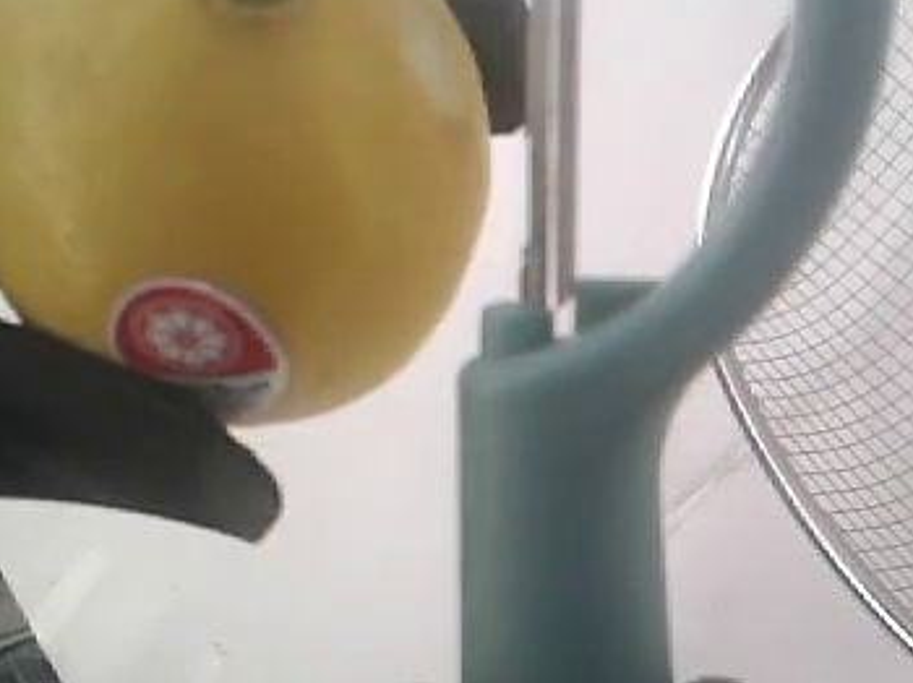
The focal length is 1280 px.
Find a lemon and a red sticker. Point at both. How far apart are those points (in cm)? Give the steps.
Lemon: pixel (223, 113), depth ≈ 11.4 cm
Red sticker: pixel (178, 329), depth ≈ 12.2 cm
Difference in the image plane ≈ 1.9 cm
Depth difference = 12.2 - 11.4 = 0.8 cm
Distance = √(difference in the image plane² + depth difference²) = √(1.9² + 0.8²) = 2.1 cm
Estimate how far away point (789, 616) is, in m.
0.38
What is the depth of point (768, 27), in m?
0.44
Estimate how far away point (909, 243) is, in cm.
38.5
